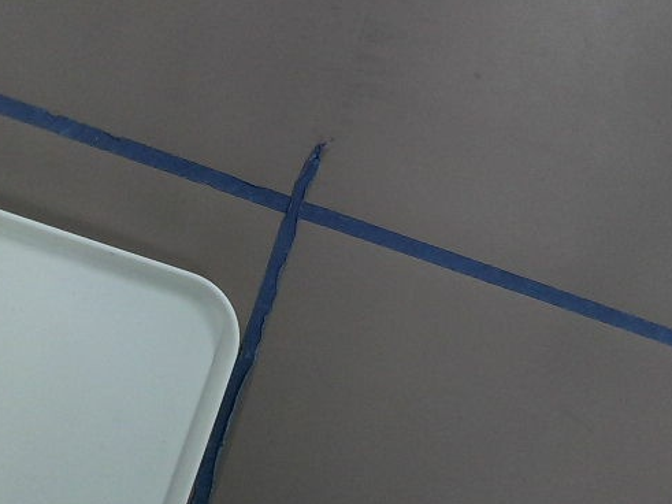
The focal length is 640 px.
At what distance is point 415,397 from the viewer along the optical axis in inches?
13.90

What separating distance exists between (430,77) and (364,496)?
0.239 metres

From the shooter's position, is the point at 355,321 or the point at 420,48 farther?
the point at 420,48

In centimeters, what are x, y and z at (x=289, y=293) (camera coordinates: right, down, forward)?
(-2.5, 2.3, 34.5)

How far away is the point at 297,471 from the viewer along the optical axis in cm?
33.7

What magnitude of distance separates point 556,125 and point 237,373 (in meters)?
0.238

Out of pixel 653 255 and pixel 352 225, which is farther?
pixel 653 255

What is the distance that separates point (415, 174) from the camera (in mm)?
366

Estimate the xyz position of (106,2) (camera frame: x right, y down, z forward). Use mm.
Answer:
(-123, -134, 341)

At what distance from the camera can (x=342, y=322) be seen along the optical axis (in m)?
0.349

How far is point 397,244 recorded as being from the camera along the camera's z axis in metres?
0.359

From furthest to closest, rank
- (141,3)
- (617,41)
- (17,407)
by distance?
(617,41)
(141,3)
(17,407)

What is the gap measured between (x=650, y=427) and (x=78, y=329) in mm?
329

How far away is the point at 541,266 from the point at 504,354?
0.056 meters

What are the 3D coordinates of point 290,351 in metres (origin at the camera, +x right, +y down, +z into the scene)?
(-0.024, 0.053, 0.342)

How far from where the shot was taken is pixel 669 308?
0.389 m

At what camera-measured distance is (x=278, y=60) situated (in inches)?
14.03

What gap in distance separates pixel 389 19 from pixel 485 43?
0.060 m

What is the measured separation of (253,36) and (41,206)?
14.5 centimetres

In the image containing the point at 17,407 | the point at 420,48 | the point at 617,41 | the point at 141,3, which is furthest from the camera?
the point at 617,41

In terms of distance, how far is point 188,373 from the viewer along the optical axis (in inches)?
12.93

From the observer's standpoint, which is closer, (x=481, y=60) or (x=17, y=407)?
(x=17, y=407)

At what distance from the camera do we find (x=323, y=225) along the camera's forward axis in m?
0.352
